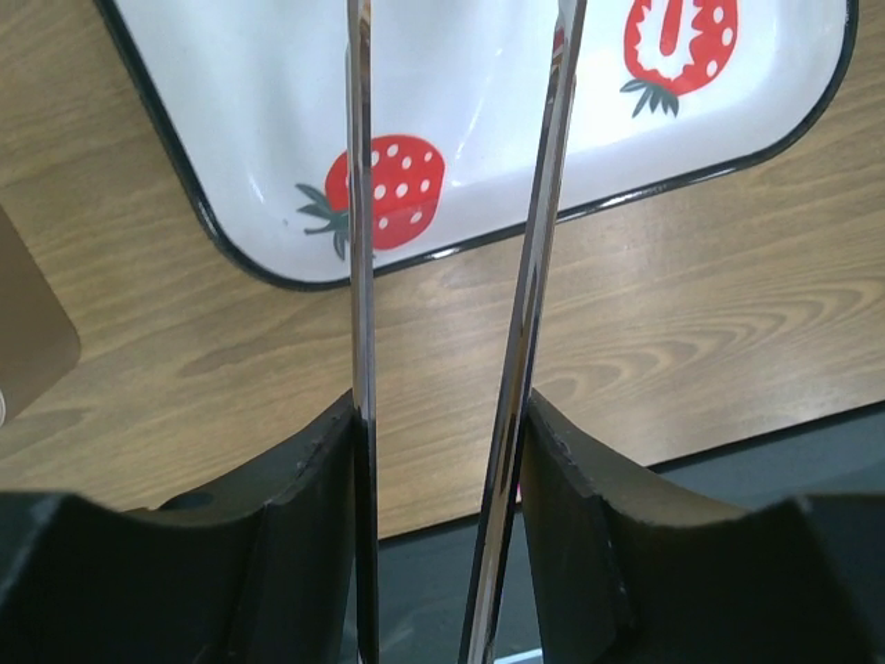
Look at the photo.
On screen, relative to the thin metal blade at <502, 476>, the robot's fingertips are higher.
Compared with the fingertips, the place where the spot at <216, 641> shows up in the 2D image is lower.
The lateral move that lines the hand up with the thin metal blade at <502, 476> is 1.5 cm right.
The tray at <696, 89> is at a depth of 22.1 cm.
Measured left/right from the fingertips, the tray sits 10.5 cm right.
